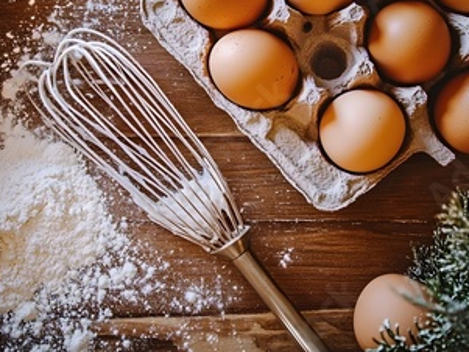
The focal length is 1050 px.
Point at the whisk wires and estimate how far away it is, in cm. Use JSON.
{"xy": [136, 137], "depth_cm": 58.8}
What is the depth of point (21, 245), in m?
0.574
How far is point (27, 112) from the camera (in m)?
0.590
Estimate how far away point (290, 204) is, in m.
0.585
